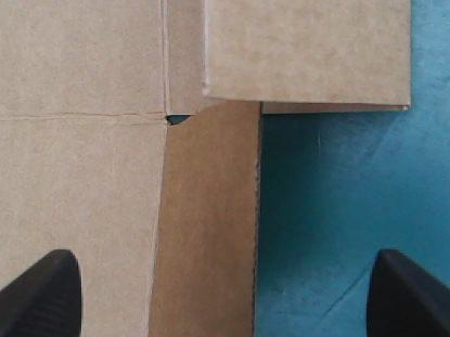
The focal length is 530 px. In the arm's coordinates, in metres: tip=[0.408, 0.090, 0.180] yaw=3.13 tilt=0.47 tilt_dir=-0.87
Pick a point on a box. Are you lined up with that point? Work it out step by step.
Box: pixel (35, 55)
Going straight down, the gripper lands at: (297, 224)
Offset right in the picture ≈ -0.131 m
Offset up in the picture ≈ 0.073 m
Picture right, in the arm's axes = (cos(yaw), sin(yaw)) = (cos(3.13), sin(3.13)) = (-1.000, 0.012)
Picture up, in the arm's axes = (-sin(yaw), cos(yaw)) = (-0.012, -1.000)
Move = offset right · picture right + offset up · picture up = -0.131 · (-1.000, 0.012) + 0.073 · (-0.012, -1.000) = (0.130, -0.075) m
Goal = tip + move = (0.408, 0.090) + (0.130, -0.075) = (0.538, 0.015) m
Distance to move = √(0.130² + (-0.075)²) = 0.150 m
Lined up (within 0.02 m)? 0.150 ≥ 0.02, so no
